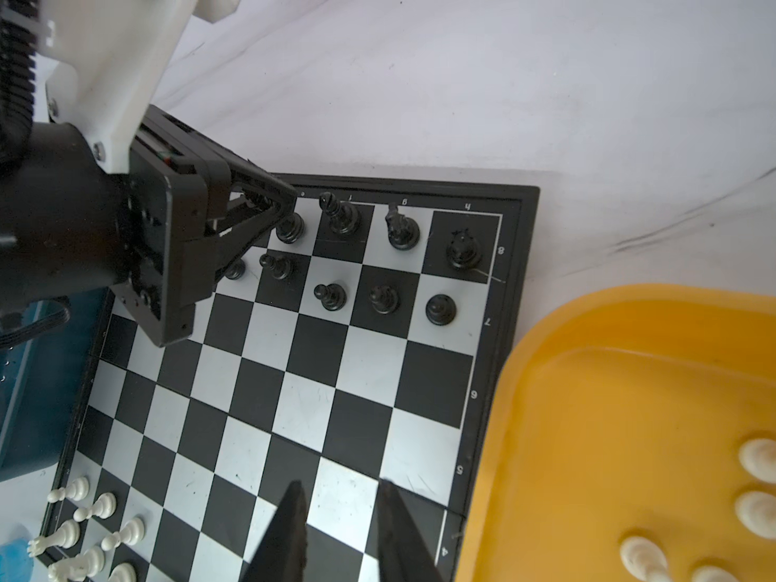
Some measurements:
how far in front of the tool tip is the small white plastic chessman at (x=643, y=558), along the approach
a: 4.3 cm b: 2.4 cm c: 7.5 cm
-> b: 2.4 cm
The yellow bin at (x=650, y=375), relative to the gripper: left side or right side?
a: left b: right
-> b: right
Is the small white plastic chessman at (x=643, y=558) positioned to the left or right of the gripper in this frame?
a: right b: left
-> a: right
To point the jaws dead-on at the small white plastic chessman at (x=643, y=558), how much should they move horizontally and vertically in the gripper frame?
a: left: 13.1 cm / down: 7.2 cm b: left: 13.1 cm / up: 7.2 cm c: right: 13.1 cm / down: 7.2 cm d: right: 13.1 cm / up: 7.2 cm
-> c: right: 13.1 cm / down: 7.2 cm
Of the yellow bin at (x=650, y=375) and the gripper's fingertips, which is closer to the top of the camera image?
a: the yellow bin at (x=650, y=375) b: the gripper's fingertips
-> a: the yellow bin at (x=650, y=375)
